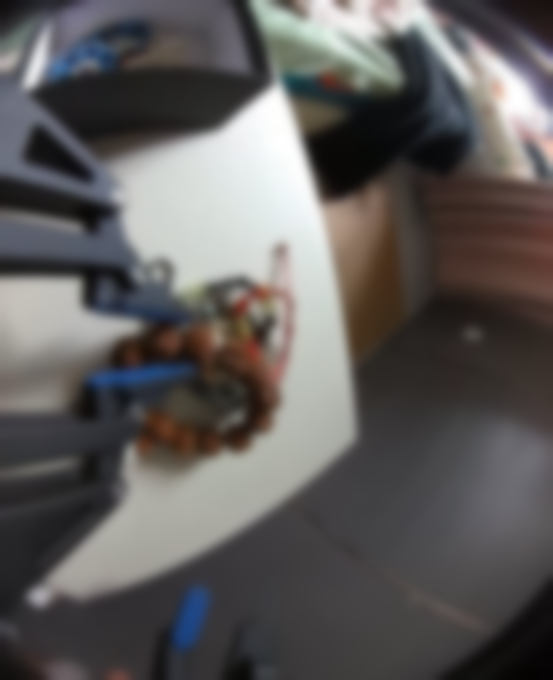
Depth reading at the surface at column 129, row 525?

5.5 inches

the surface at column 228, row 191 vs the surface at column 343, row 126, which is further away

the surface at column 343, row 126

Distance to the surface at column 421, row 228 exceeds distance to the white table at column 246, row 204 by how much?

38.1 inches

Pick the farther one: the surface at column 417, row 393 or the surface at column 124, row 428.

the surface at column 417, row 393

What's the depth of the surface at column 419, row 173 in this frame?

38.0 inches

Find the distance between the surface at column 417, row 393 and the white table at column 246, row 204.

32.0 inches

